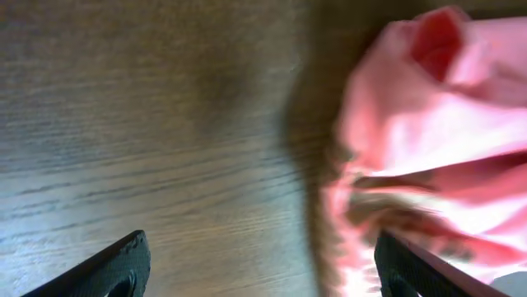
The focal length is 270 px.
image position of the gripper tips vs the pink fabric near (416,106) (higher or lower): lower
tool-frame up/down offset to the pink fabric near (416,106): 3.8 cm up
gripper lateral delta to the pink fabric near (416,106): 6.7 cm to the right
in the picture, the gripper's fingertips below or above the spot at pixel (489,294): above
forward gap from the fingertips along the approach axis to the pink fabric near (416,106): 4.2 cm
